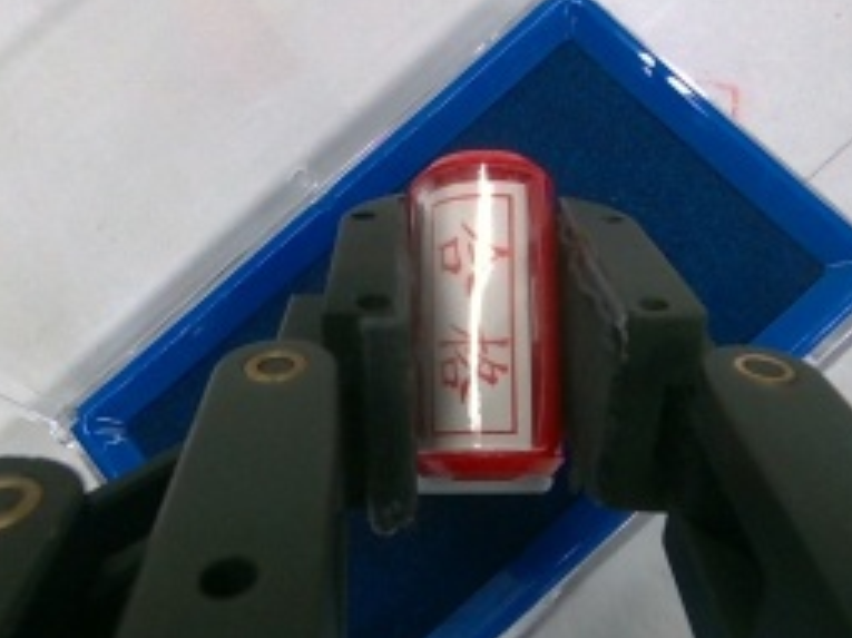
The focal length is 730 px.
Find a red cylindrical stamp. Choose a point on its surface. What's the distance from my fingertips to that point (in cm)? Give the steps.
Where the fingertips would meet: at (463, 299), depth ≈ 10.8 cm
Red cylindrical stamp: at (482, 192), depth ≈ 10.6 cm
Ahead = object depth − fingertip depth = 10.6 − 10.8 = -0.2 cm
Right of the fingertips ≈ 0.3 cm
Down from the fingertips ≈ -1.6 cm
Straight-line distance = √(ahead² + right² + down²) = √((-0.2)² + 0.3² + (-1.6)²) = 1.6 cm
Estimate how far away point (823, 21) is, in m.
0.152
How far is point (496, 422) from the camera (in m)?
0.100
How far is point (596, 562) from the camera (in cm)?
13.7
